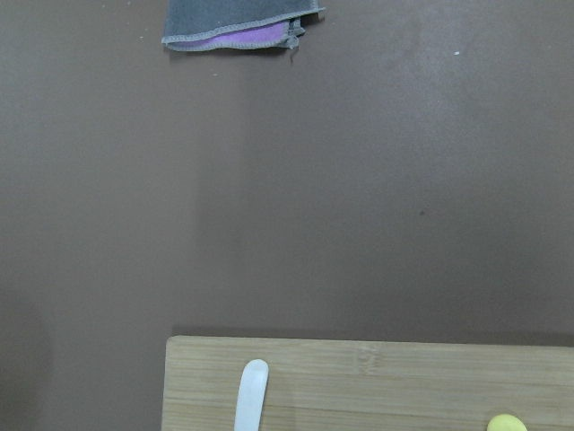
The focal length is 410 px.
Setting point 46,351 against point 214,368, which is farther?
point 46,351

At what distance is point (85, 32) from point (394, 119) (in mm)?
295

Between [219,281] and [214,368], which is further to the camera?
[219,281]

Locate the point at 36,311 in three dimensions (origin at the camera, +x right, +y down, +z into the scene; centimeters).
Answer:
(-21.0, 8.1, 34.6)

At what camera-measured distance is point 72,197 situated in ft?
1.172

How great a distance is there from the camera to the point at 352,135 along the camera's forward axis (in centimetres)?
31.3

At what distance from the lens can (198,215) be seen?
329mm

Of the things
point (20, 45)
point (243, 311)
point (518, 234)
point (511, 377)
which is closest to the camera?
point (511, 377)

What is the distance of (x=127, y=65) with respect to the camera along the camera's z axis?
0.368 m

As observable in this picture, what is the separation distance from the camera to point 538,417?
241 mm

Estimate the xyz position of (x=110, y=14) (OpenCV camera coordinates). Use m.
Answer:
(-0.164, -0.184, 0.382)

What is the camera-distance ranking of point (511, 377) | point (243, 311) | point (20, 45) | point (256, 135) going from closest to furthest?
1. point (511, 377)
2. point (243, 311)
3. point (256, 135)
4. point (20, 45)

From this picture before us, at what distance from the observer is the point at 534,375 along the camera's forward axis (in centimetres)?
24.5

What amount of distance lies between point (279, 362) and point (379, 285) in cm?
8.7

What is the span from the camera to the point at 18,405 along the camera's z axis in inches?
13.17

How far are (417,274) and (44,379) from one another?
0.998ft

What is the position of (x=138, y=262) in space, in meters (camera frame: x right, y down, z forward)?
(-0.120, 0.039, 0.333)

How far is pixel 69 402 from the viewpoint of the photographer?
32.5cm

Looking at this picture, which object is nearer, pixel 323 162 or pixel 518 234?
pixel 518 234

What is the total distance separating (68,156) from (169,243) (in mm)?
128

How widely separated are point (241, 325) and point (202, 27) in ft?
0.796

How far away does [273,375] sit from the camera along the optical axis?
281mm

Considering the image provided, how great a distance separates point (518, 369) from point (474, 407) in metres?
0.035
